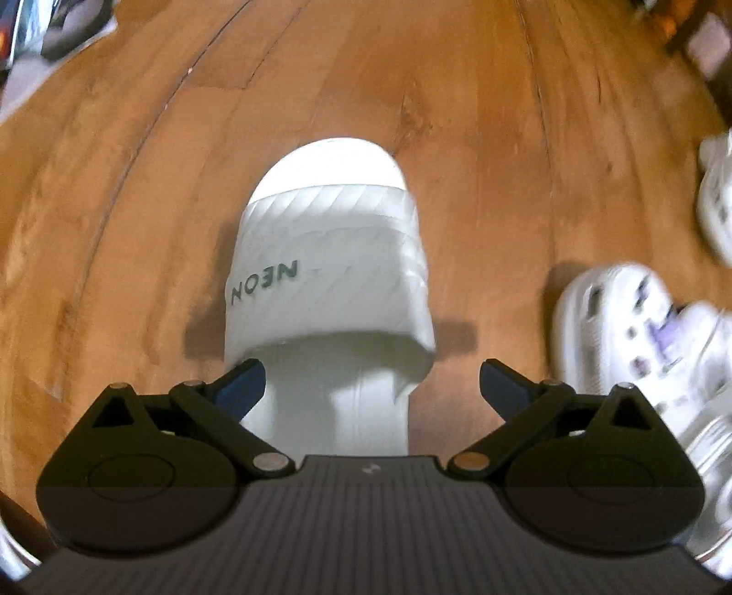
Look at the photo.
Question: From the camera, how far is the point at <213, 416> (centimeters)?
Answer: The camera is 7.3cm from the point at <213, 416>.

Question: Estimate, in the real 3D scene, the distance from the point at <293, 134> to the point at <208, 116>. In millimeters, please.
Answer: roughly 74mm

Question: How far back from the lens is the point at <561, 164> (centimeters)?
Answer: Somewhere near 25.7cm.

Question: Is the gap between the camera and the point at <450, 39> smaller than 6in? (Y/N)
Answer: N.

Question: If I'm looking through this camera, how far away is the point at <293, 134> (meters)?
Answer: Maybe 0.227m.

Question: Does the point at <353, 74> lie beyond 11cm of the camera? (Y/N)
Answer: Y.

